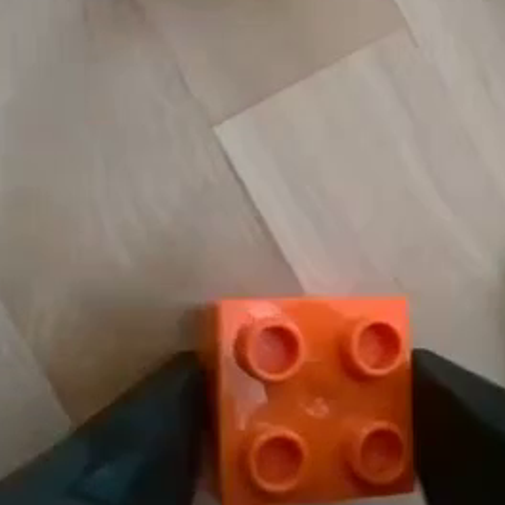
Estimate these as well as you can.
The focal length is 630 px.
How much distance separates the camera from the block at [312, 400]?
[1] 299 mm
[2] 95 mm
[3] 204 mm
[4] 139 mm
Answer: [2] 95 mm
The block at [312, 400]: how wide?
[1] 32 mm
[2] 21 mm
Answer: [1] 32 mm
